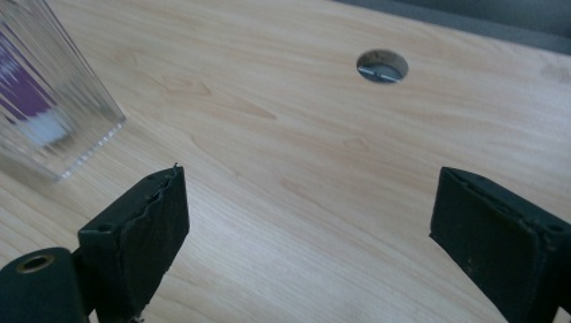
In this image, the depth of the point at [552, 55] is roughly 28.1 centimetres.
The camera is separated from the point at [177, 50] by 31.9 centimetres.
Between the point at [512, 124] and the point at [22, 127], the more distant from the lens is the point at [512, 124].
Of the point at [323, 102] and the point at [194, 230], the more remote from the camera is the point at [323, 102].
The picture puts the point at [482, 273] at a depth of 7.4 centimetres.
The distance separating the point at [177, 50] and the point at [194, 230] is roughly 21.0 centimetres.
